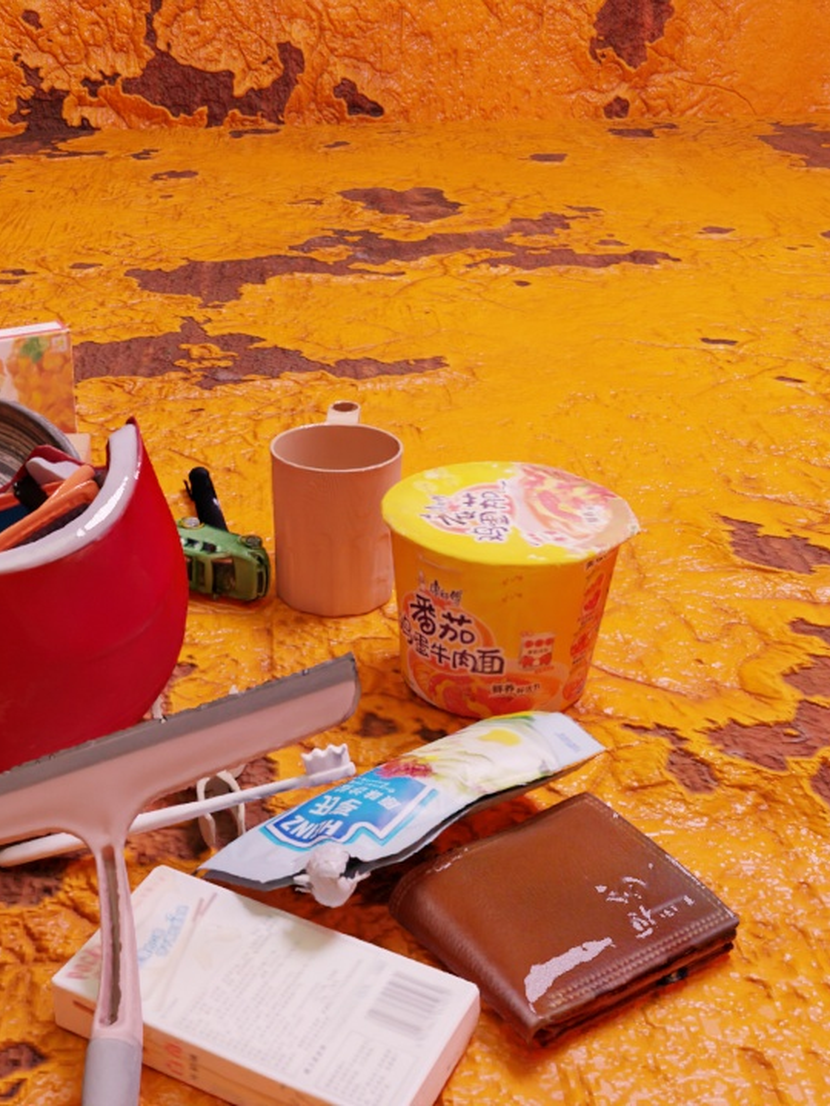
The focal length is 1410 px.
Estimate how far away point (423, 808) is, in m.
0.651
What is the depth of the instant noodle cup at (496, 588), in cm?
80.9
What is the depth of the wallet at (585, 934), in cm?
62.2
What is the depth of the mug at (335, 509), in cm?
93.2
